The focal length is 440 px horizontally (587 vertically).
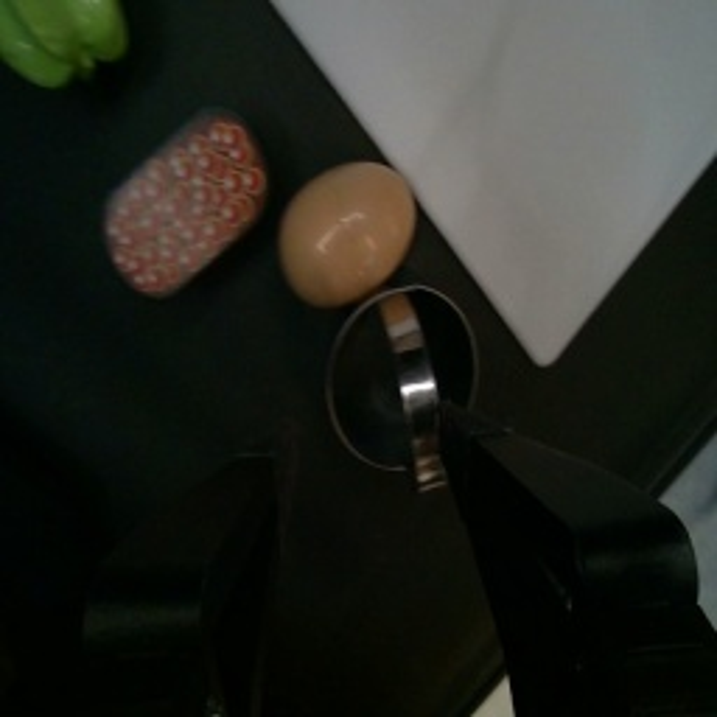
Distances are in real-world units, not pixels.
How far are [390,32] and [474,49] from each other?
37 mm

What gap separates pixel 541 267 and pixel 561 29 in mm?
77

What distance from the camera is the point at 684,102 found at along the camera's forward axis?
199 millimetres

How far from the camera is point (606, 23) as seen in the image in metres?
0.189

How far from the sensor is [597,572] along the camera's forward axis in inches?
2.78

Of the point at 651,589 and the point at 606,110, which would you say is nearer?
the point at 651,589

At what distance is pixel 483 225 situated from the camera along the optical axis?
0.666 feet

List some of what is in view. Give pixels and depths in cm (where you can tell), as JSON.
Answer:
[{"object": "black table", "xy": [113, 365]}, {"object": "metal ring cutter", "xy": [401, 387]}, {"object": "white cutting board", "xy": [547, 141], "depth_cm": 19.7}]

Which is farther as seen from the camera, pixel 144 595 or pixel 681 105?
pixel 681 105

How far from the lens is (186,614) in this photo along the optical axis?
0.069 metres

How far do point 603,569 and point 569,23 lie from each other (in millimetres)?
186

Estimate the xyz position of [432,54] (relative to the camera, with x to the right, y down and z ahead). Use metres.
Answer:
(0.031, -0.099, 0.188)

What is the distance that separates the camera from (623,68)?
0.634 ft

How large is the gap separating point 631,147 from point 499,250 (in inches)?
2.73

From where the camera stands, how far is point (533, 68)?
190 millimetres

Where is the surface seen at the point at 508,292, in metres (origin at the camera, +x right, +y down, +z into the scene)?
(0.071, -0.025, 0.211)

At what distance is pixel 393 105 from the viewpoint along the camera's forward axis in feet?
0.623
